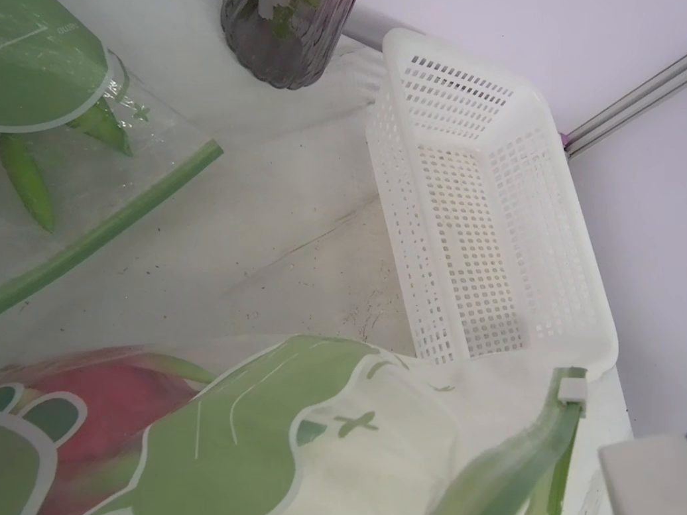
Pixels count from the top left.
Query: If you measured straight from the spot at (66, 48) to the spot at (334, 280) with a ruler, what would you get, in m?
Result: 0.238
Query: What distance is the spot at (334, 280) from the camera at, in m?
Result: 0.443
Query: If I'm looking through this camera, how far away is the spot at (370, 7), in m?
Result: 0.555
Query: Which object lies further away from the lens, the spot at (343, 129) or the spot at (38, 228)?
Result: spot at (343, 129)
